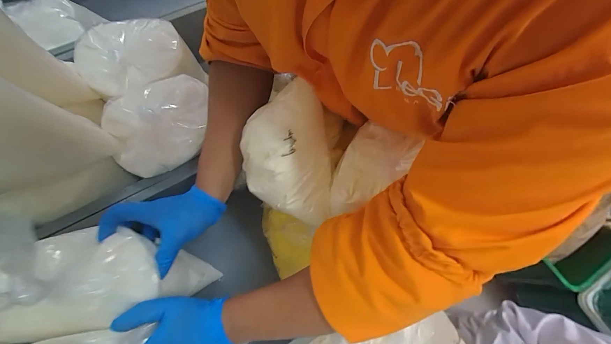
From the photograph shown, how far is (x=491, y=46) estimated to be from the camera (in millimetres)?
146

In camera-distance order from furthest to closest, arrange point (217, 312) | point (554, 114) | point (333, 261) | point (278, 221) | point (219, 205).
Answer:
point (278, 221) > point (219, 205) > point (217, 312) > point (333, 261) > point (554, 114)

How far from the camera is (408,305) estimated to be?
0.742ft

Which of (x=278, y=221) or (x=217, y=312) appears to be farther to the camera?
(x=278, y=221)

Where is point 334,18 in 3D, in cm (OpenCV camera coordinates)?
(2.2, -11.6, 21.0)

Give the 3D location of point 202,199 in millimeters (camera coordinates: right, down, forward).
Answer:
(-150, 40, 404)

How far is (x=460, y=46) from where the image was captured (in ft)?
0.512

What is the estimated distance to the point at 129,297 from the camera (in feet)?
1.056

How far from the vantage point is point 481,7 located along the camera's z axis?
0.471ft

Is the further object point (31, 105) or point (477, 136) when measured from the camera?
point (31, 105)

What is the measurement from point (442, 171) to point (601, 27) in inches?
4.31

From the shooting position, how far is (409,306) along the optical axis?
22.6cm

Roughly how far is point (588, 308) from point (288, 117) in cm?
113.7

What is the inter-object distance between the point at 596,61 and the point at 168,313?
41.5 cm

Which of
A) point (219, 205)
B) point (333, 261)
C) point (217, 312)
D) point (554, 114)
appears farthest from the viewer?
point (219, 205)

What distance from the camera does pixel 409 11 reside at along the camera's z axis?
0.558ft

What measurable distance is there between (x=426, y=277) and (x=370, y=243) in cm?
5.1

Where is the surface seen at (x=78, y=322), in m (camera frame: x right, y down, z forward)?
(-0.251, 0.166, 0.307)

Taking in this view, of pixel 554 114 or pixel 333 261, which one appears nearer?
pixel 554 114

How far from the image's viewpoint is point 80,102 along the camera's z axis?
0.462 metres

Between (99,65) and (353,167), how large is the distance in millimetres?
493

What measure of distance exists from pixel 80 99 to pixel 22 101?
0.388ft

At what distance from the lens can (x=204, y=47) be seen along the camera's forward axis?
1.309ft
